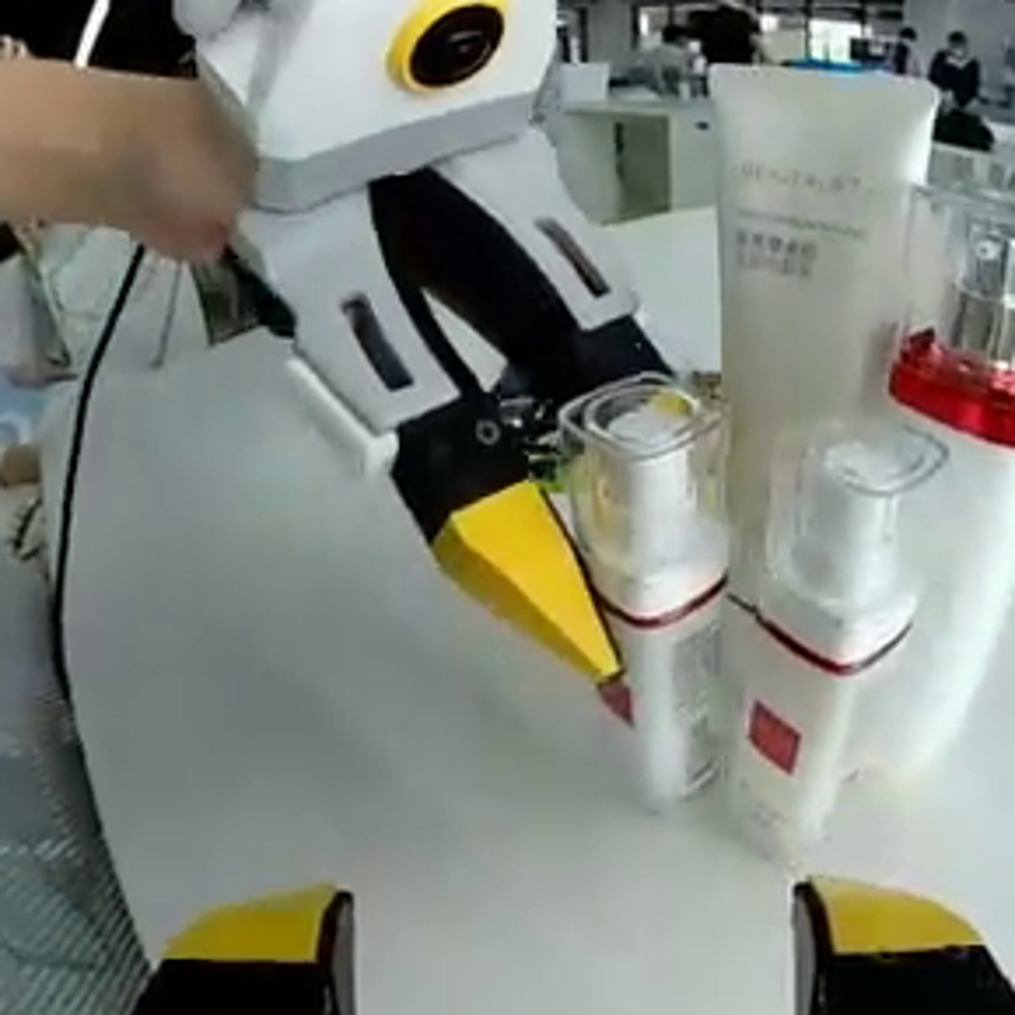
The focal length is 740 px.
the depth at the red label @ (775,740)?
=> It's roughly 16.1 centimetres from the lens.
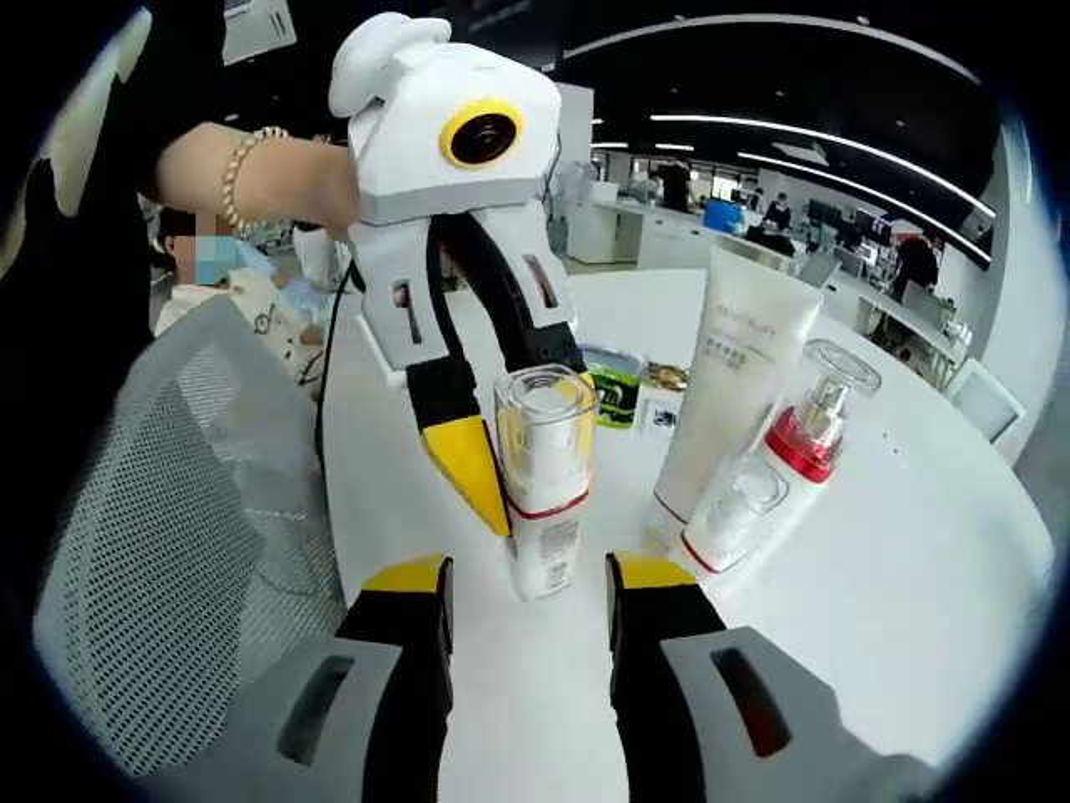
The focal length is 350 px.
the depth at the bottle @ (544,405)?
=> It's roughly 10.3 centimetres from the lens.
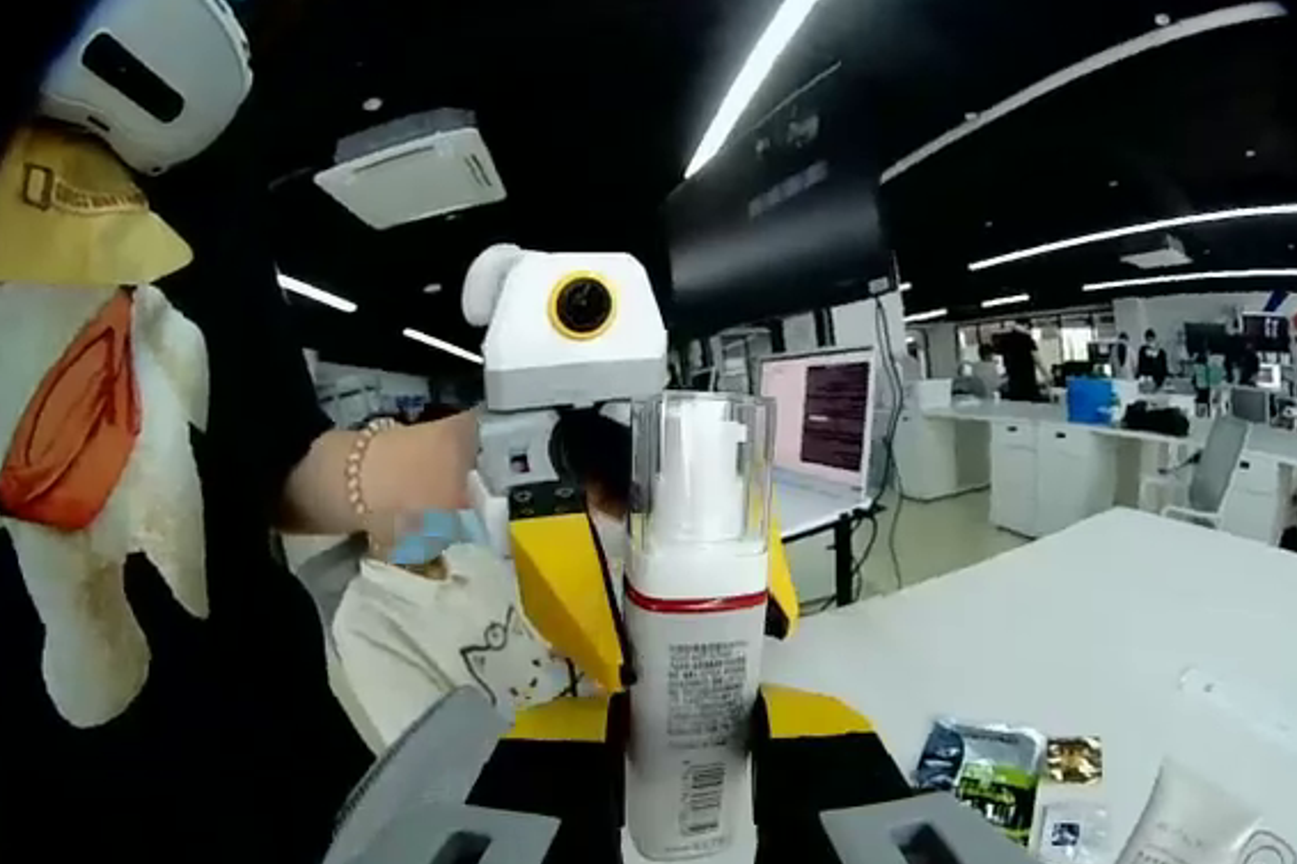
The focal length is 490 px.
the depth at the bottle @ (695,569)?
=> It's roughly 8.9 centimetres from the lens.
